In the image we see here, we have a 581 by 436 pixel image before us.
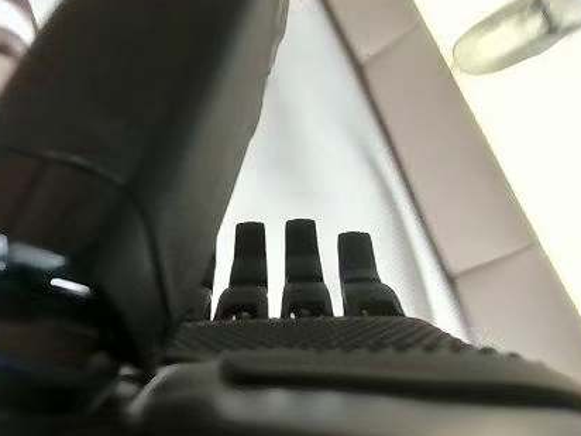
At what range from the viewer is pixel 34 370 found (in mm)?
49

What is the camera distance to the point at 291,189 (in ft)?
1.156

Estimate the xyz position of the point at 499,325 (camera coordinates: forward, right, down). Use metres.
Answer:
(0.473, 0.215, 0.111)

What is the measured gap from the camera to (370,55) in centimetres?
42.7

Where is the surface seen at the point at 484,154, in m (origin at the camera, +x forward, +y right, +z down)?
(0.433, 0.184, -0.061)

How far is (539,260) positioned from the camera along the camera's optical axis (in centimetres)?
45.1

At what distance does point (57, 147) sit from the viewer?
0.165 feet

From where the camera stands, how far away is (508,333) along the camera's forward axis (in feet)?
1.554

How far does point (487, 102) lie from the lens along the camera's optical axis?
0.555 m

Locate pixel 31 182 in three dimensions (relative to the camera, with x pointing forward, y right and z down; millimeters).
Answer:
(48, -31, -4)

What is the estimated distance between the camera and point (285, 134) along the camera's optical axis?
0.359 metres

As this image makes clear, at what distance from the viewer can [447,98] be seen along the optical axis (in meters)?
0.427
